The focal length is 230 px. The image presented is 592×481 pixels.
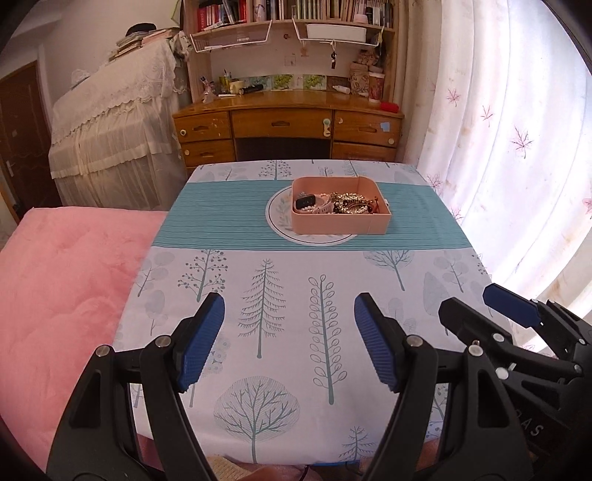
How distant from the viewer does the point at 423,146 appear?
0.727 meters

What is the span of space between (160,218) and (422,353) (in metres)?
0.768

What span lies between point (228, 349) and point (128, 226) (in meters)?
0.631

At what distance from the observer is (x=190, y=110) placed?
3.351 ft

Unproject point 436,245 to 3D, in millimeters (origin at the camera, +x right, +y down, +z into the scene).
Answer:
(289, 26, 382)

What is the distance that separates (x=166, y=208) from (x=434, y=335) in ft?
4.813

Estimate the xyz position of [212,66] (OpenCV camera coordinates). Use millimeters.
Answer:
(-544, -1165, 1214)

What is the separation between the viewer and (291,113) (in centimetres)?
96.6

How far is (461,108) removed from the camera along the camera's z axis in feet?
1.747

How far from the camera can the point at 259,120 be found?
3.292 ft

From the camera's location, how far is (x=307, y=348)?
262 mm

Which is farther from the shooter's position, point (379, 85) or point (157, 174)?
point (157, 174)

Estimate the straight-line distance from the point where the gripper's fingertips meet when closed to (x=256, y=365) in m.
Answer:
0.181

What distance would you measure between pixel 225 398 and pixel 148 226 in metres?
0.607

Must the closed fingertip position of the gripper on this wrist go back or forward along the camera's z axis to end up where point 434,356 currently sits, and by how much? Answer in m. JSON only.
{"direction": "back", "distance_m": 0.070}

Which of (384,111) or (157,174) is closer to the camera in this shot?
(384,111)

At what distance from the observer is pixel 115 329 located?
0.383 metres

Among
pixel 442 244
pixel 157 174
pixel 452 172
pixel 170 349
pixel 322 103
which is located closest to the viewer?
pixel 170 349

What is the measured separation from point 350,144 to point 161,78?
3.715 ft

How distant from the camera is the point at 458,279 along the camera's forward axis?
1.046 ft

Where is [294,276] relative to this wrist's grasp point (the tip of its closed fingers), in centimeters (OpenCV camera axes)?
(0.7, 3.4, 21.6)

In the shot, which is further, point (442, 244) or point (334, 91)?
point (334, 91)

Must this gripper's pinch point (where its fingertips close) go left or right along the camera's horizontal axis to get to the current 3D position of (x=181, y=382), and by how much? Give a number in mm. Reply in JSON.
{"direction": "left", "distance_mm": 38}

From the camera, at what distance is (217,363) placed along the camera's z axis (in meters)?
0.246

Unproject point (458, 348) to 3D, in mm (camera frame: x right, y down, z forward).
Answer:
(247, 170, 231)

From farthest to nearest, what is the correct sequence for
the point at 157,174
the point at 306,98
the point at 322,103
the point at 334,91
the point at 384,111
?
the point at 334,91
the point at 157,174
the point at 306,98
the point at 322,103
the point at 384,111

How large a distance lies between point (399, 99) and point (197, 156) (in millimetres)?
1149
